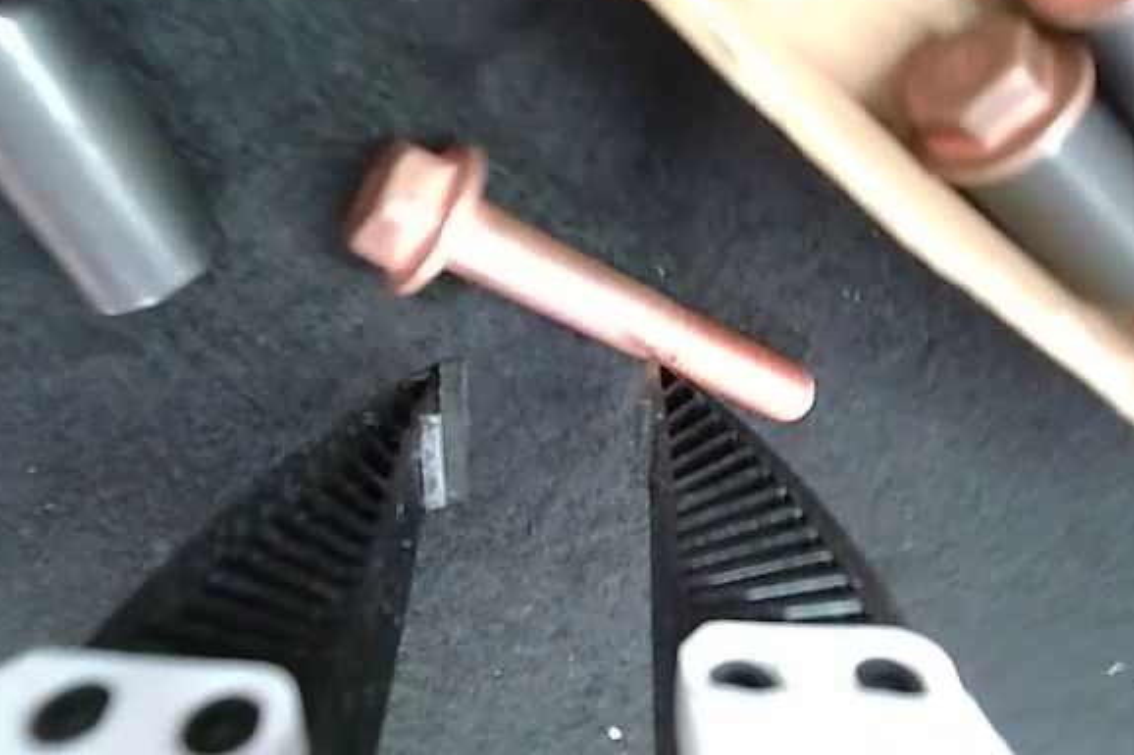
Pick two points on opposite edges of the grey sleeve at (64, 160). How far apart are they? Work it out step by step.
Physical span ≈ 1.9 cm
Opposite edges: (8, 203), (138, 105)
Span in the image = sqrt((138 - 8)^2 + (203 - 105)^2) = 163 px
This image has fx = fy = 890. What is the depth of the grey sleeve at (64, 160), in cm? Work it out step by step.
Distance from the camera = focal length * physical span / span in the image = 890 * 1.9 / 163 = 10.4 cm
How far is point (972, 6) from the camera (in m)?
0.116
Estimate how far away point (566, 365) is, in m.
0.134
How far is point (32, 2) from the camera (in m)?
0.098
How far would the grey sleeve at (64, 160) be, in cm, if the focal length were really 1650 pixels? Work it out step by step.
Distance from the camera = focal length * physical span / span in the image = 1650 * 1.9 / 163 = 19.2 cm
